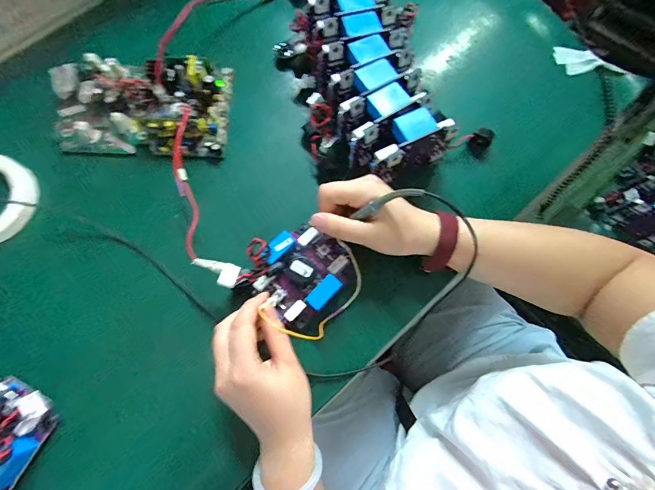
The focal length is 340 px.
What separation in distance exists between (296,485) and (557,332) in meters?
0.51

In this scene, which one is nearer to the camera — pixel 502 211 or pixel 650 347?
pixel 650 347

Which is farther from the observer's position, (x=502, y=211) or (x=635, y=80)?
(x=502, y=211)

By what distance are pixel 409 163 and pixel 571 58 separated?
31.4 centimetres

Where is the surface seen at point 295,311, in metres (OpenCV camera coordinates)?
(-0.033, 0.068, 0.347)

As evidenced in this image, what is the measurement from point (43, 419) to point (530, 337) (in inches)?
25.14

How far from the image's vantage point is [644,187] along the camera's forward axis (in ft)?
1.91

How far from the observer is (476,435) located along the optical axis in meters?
0.29

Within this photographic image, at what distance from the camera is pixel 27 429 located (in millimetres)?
311

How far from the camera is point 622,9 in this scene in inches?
47.02

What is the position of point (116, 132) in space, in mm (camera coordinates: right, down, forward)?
(-250, -133, 401)

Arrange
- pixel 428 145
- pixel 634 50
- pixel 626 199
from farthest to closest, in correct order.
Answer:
pixel 634 50, pixel 626 199, pixel 428 145

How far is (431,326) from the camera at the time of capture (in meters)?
0.57

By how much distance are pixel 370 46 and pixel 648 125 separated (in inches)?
26.14

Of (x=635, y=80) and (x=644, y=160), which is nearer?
(x=635, y=80)

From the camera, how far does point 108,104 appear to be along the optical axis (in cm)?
39.1

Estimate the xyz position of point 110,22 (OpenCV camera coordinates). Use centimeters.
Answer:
(-28.9, -29.7, 45.1)

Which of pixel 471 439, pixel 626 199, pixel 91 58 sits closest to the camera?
pixel 471 439

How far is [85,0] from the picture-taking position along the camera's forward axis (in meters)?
0.42

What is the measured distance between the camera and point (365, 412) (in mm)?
479

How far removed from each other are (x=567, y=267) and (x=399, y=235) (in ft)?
0.56

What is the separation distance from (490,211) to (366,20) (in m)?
0.52

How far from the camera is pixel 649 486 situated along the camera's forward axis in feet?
0.64
